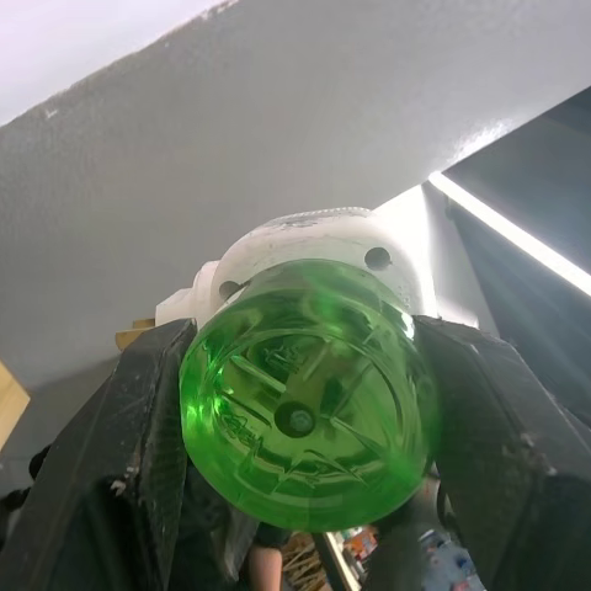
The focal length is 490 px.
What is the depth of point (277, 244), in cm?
12.1
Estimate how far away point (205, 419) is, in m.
0.084
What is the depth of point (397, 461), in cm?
8.1
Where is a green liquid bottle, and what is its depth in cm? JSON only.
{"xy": [308, 399], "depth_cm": 8.3}
